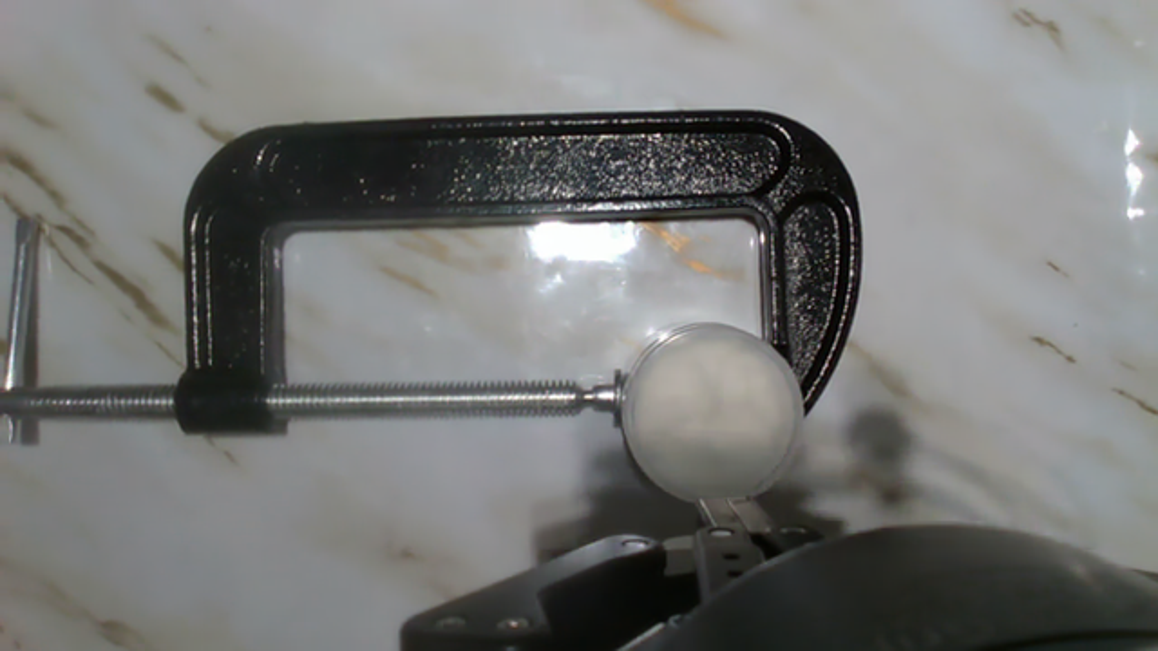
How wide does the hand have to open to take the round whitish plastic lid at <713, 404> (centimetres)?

Around 6.4 cm across.

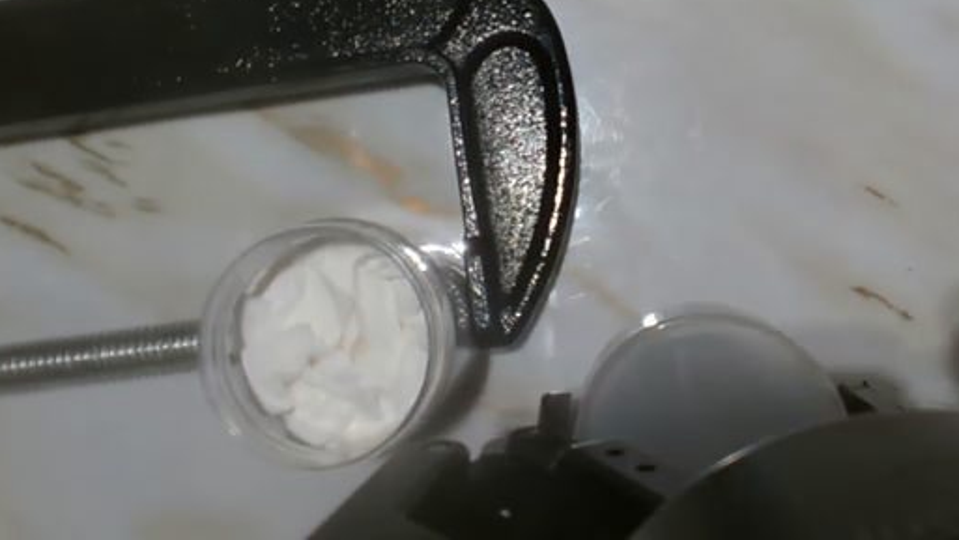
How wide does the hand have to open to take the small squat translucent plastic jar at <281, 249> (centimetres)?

Around 6.6 cm across.

